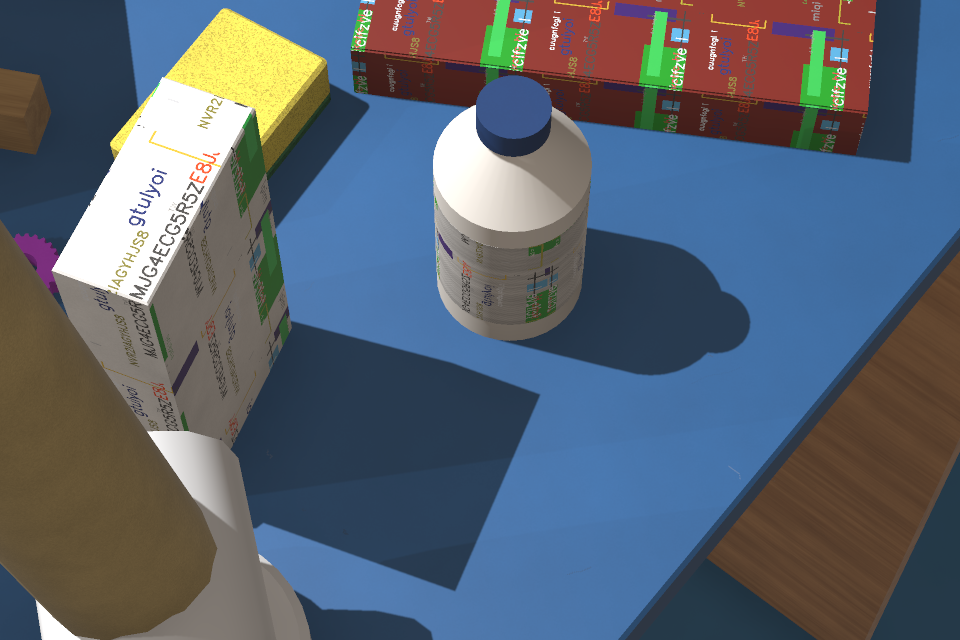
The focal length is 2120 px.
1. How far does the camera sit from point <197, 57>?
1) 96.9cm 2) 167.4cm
1
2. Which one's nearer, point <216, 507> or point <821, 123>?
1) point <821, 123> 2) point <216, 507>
2
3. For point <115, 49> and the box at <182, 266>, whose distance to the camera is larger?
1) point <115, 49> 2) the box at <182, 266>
1
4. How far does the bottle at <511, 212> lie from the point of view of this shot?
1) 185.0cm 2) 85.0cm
2
